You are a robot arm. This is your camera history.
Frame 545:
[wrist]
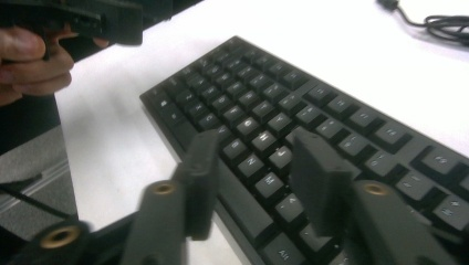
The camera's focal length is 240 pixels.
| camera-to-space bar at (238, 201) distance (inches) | 5.7 |
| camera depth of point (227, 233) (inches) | 6.2 |
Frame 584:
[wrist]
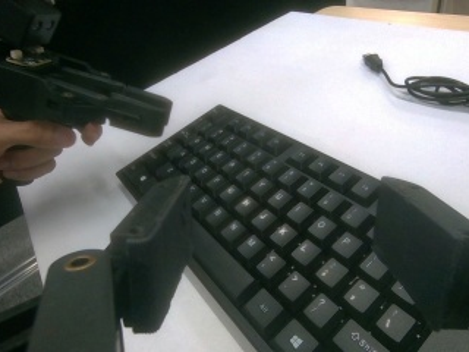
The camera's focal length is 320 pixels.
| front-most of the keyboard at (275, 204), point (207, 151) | keyboard at (275, 204) |
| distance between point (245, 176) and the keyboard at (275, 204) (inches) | 1.5 |
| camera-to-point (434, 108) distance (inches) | 10.6 |
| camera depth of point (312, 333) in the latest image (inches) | 5.8 |
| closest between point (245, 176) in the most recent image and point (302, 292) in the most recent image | point (302, 292) in the most recent image |
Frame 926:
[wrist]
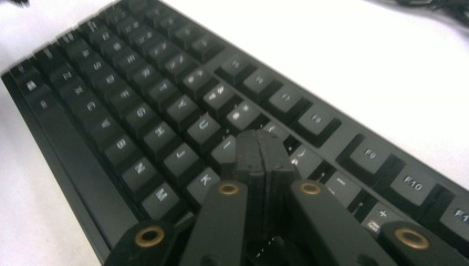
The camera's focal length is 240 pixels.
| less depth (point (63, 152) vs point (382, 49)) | point (63, 152) |
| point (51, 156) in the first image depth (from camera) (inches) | 47.2 |
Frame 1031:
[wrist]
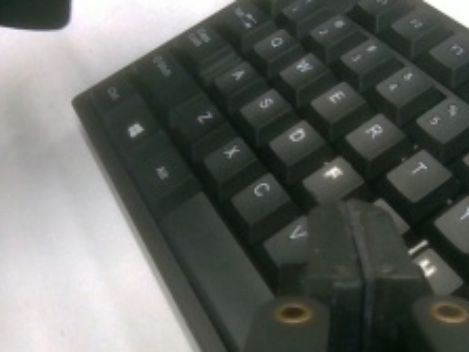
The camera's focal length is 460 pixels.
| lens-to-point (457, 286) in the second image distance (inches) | 2.6 |
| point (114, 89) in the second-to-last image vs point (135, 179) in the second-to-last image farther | point (114, 89) in the second-to-last image |
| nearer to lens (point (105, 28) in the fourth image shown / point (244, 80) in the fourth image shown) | point (244, 80) in the fourth image shown |
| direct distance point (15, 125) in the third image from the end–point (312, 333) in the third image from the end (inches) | 9.4 |
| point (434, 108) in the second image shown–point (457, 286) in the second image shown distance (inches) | 10.0 |
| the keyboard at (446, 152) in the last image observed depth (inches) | 4.6 |
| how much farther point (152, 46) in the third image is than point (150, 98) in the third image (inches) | 0.8 |
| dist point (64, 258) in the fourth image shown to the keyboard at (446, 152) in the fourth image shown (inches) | 5.0 |
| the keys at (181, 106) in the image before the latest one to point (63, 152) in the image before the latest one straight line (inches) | 2.7 |
